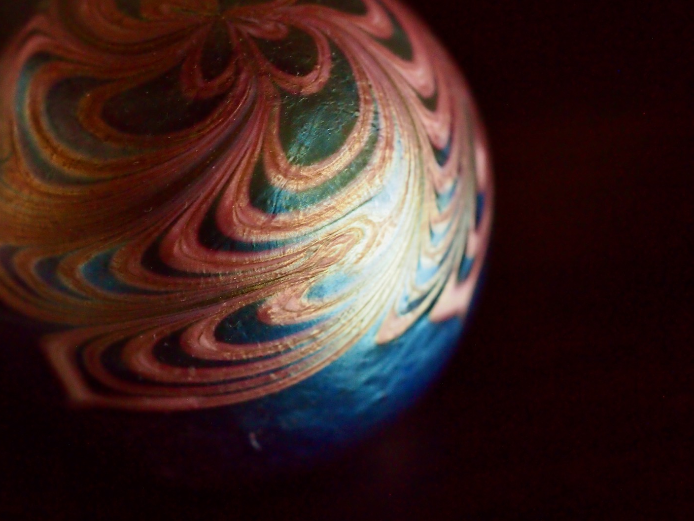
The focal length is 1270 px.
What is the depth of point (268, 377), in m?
0.173
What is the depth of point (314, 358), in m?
0.173
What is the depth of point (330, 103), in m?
0.170
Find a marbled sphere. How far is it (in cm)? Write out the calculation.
Pixel: (232, 199)
Edges: (27, 25), (437, 369)
Apparent size = sqrt((437 - 27)**2 + (369 - 25)**2) = 535 px
Real size ~ 7.3 cm
Distance = focal length * real size / apparent size = 1270 * 7.3 / 535 = 17.3 cm
